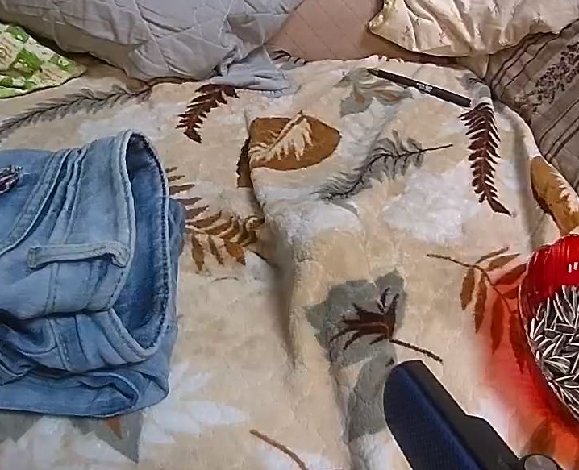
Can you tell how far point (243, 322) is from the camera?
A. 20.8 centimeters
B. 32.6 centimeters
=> B
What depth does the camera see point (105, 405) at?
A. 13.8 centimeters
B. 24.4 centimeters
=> B
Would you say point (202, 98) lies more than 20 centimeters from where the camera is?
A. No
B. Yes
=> B
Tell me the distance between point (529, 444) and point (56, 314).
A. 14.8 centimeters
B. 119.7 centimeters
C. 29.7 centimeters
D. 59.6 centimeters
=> C
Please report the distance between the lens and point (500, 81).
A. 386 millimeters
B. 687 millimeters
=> B
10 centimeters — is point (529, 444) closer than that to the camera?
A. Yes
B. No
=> B
